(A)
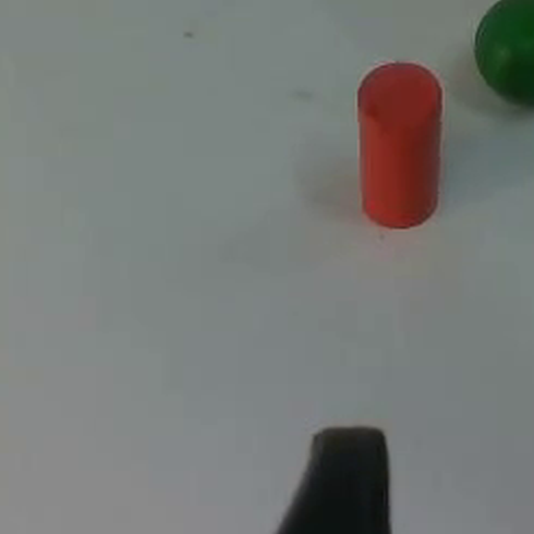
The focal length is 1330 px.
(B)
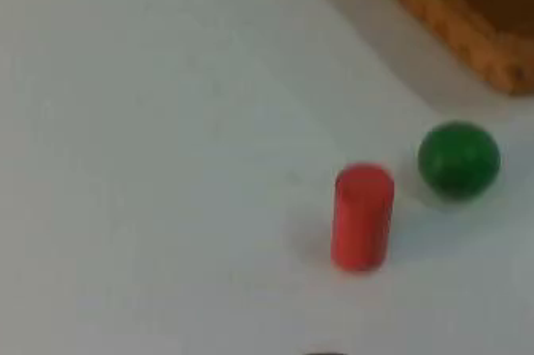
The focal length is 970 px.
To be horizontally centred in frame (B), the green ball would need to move left.
